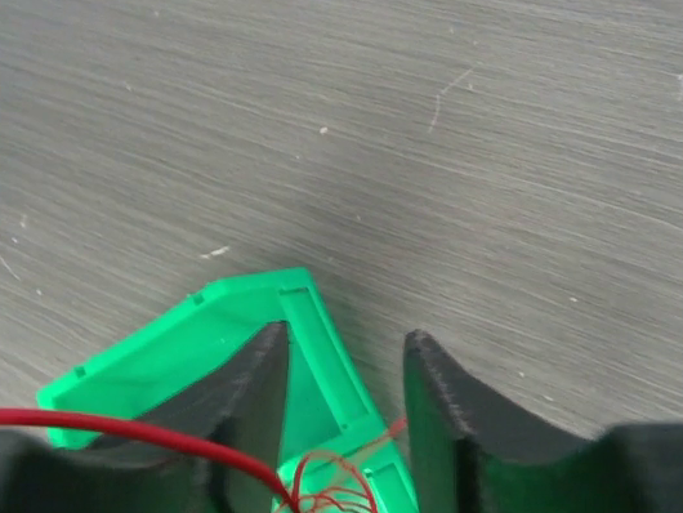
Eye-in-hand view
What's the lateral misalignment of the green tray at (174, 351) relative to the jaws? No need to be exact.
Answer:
left by 5 inches
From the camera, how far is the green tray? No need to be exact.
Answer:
~14 inches
